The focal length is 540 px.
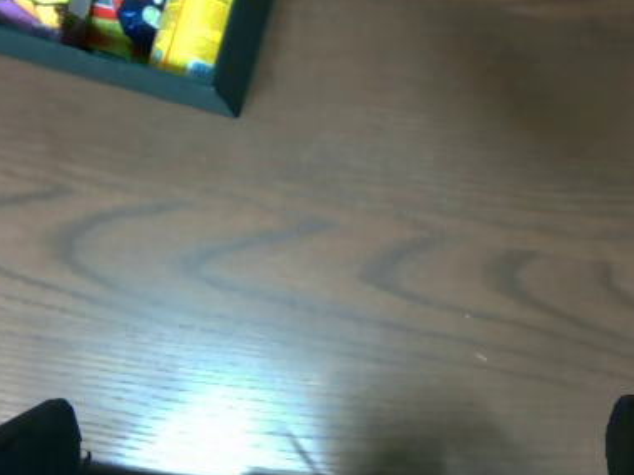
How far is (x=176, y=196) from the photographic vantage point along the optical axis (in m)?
0.414

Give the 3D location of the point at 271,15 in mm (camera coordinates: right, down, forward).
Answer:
(-34, -169, 416)

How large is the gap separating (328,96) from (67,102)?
199 mm

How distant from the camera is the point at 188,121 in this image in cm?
41.6

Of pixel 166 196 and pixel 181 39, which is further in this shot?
pixel 166 196

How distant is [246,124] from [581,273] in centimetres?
27.7

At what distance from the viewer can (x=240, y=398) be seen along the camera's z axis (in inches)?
16.04

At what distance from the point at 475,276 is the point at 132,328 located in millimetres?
261

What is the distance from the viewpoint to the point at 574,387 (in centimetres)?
40.0

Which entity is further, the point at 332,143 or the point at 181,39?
the point at 332,143

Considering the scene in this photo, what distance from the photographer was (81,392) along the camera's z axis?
41.1 centimetres

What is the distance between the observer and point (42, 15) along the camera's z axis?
36.8 centimetres

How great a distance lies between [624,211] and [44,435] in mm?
424

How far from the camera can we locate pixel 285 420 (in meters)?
0.406

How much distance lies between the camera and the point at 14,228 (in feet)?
1.368

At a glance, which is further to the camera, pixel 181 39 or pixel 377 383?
pixel 377 383

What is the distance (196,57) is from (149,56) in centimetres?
5.5

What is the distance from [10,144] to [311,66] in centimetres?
23.7

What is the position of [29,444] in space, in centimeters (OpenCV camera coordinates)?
(-4.3, 3.1, 8.2)

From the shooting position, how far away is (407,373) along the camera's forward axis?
1.327 ft

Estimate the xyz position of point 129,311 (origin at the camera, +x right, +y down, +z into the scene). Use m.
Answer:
(-0.141, 0.056, 0.412)
